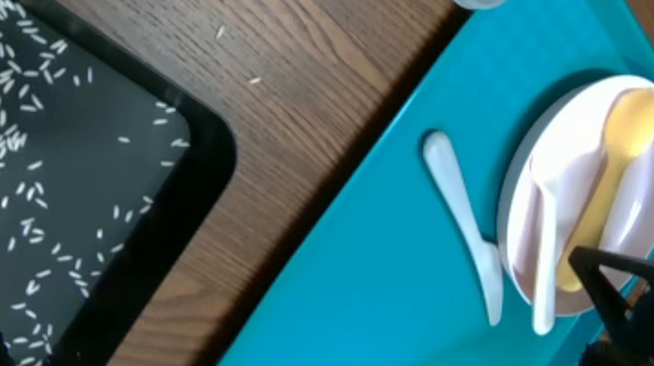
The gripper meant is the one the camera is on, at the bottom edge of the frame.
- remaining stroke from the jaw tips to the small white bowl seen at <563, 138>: 31.1 centimetres.
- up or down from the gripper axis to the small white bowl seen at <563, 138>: Down.
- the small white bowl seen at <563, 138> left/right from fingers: Right 18.9 centimetres.
